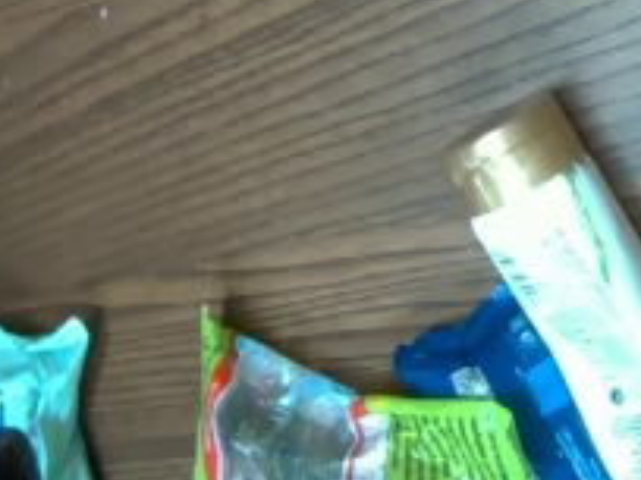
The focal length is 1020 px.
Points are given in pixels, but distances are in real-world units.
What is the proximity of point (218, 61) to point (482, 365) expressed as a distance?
167mm

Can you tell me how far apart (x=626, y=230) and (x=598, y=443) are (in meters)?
0.08

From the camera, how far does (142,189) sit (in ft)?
1.53

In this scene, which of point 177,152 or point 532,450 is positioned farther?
point 177,152

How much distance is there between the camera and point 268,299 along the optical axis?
0.45 metres

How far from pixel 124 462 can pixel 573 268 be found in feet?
0.82

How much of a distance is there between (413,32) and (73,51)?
0.518 feet

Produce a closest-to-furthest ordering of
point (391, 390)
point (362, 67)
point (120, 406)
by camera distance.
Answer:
point (362, 67)
point (391, 390)
point (120, 406)

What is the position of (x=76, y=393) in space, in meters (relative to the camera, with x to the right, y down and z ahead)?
(-0.106, 0.068, 0.504)

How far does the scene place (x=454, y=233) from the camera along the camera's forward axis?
407 millimetres

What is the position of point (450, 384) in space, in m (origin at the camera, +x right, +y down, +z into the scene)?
(0.049, 0.053, 0.386)

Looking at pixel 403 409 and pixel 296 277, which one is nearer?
pixel 403 409

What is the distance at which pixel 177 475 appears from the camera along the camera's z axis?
19.36 inches

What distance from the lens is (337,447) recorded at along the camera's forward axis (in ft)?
1.34

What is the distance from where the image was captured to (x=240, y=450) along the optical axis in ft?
1.36

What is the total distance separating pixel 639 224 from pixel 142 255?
0.719 ft

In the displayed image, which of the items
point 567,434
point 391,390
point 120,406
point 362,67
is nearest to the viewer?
point 567,434

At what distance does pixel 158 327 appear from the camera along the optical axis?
478 mm

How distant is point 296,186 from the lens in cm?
43.2

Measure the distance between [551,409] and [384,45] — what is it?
154 mm

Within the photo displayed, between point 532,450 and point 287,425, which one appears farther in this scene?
point 287,425

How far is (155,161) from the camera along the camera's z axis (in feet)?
1.51

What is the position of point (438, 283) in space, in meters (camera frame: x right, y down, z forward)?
(0.048, 0.018, 0.414)
